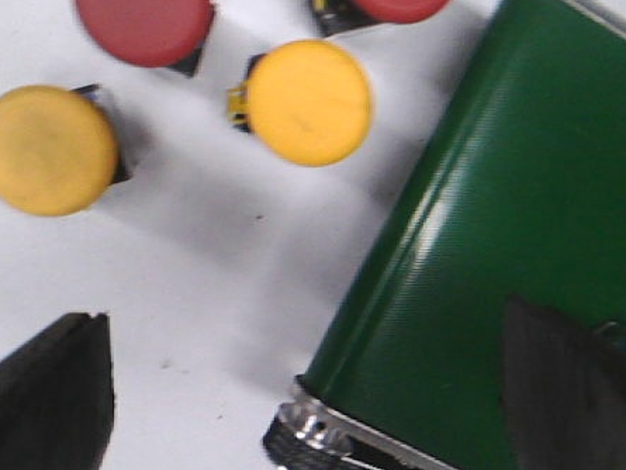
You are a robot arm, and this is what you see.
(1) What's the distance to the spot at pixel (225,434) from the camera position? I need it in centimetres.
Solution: 29.8 centimetres
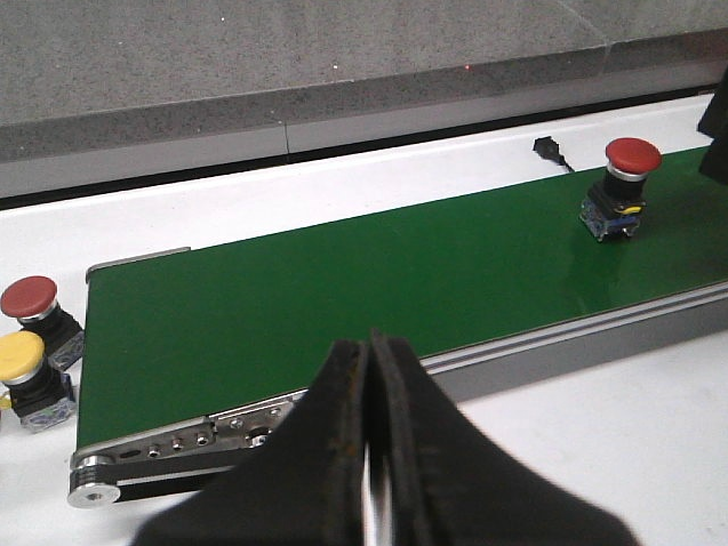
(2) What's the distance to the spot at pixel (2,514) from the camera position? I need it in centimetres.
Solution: 38.1 centimetres
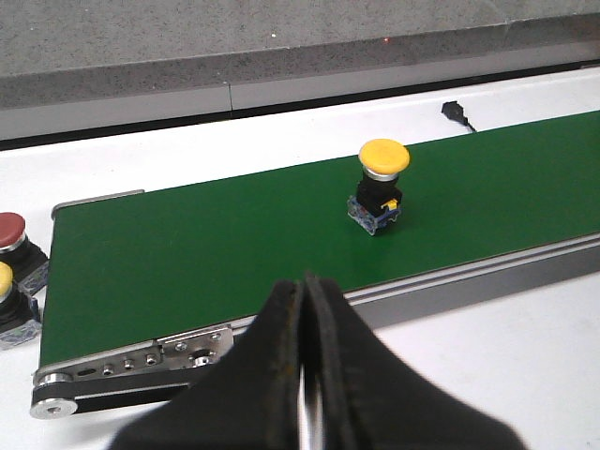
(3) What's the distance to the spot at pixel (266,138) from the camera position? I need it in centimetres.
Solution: 59.1 centimetres
